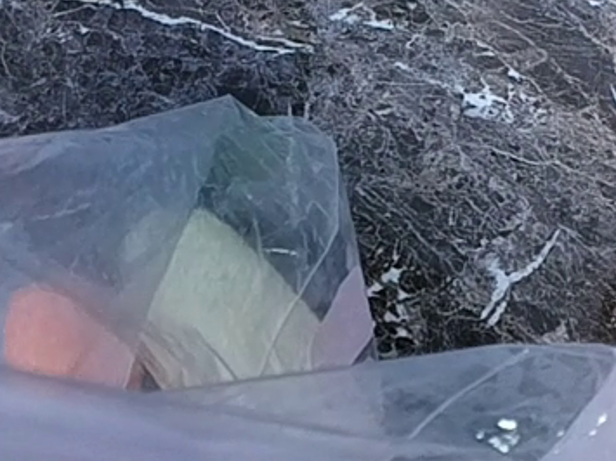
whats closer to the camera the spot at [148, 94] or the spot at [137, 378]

The spot at [137, 378].

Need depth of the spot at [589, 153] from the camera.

329 mm.

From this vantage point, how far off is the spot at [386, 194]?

325 mm.

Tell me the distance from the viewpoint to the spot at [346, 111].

353 mm.

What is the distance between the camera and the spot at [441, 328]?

288 mm.

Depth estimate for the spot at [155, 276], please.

296 mm.

